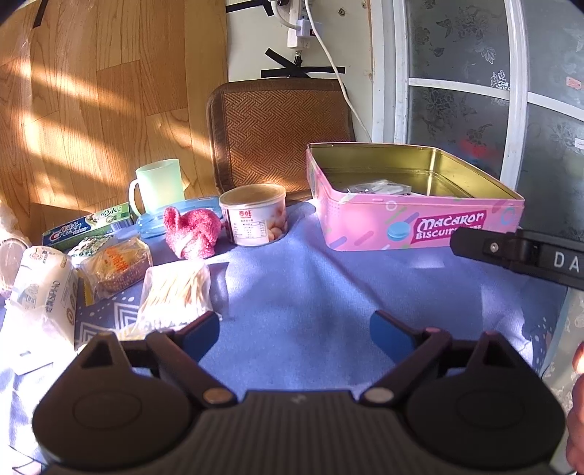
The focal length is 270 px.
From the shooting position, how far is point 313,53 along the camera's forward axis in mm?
527

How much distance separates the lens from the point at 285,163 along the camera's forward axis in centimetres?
58.7

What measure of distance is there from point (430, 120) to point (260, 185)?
1.742ft

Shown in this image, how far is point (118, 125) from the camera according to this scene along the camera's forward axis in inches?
15.65

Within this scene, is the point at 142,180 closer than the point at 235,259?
No

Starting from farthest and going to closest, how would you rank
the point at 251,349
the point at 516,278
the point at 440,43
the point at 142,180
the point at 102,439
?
the point at 440,43, the point at 142,180, the point at 516,278, the point at 251,349, the point at 102,439

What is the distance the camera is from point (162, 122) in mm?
446

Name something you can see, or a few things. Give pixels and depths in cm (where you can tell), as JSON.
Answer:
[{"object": "brown woven mat", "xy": [281, 135], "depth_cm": 55.7}, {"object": "green mug", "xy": [159, 185], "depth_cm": 40.0}, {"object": "Crest toothpaste box", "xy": [88, 225], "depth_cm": 38.9}, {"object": "white wipes pack", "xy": [44, 289]}, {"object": "snack packet", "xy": [117, 263], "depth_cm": 25.4}, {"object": "round snack tub", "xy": [254, 216], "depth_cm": 31.3}]

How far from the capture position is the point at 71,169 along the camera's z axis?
1.240 feet

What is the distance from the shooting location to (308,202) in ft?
1.428

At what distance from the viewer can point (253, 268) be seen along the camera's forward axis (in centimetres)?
29.3

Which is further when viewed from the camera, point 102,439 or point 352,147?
point 352,147

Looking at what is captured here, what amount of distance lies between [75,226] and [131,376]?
0.495 meters

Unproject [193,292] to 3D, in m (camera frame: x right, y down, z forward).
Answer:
(-0.096, 0.037, 0.234)

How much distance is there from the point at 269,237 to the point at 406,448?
0.304 m

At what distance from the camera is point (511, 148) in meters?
0.398

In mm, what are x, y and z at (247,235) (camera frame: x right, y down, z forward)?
(-62, -19, 326)

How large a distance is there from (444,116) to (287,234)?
542 mm
